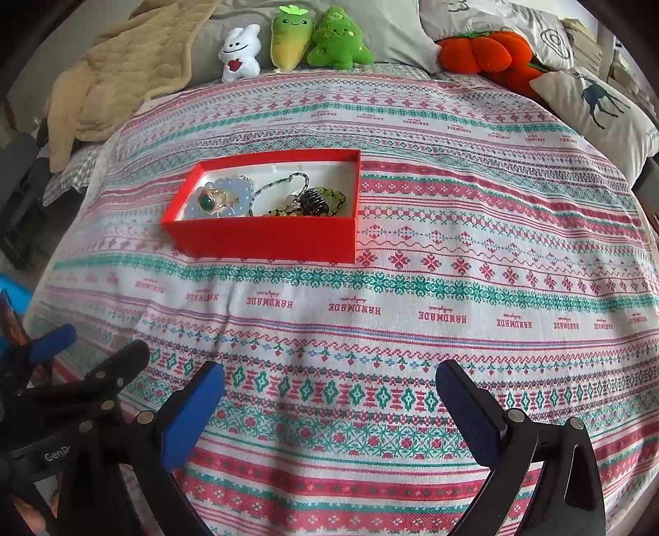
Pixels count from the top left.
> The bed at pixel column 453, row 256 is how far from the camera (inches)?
8.4 inches
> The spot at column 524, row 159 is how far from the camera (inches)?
10.7 inches
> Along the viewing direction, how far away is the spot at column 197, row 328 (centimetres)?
20.4 centimetres
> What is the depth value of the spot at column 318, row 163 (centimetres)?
22.8 centimetres
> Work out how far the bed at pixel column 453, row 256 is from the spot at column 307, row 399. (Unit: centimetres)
17.4 centimetres
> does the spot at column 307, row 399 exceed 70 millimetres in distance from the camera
yes
